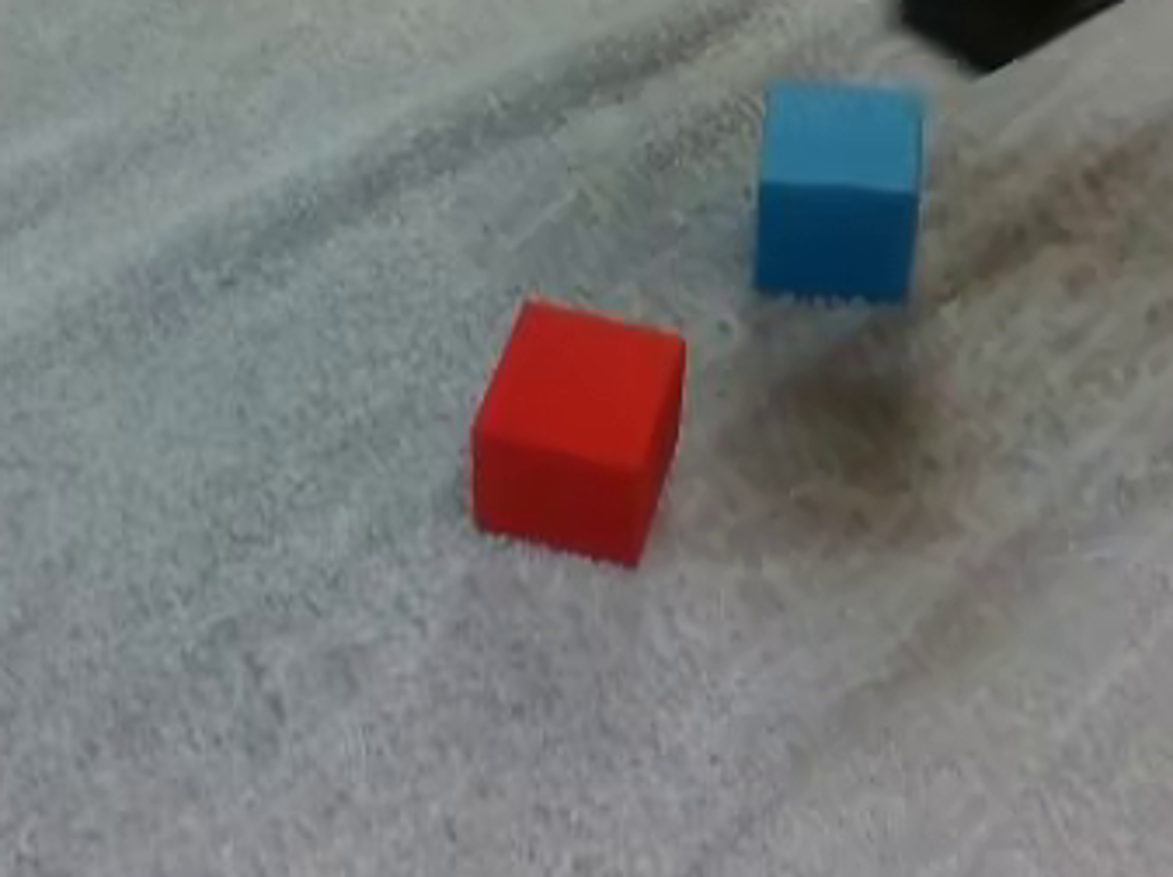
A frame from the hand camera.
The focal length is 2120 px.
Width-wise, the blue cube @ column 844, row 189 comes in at 4.0 centimeters.
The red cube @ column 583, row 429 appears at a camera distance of 45.3 centimeters.
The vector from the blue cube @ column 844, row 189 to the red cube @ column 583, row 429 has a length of 9.6 centimeters.
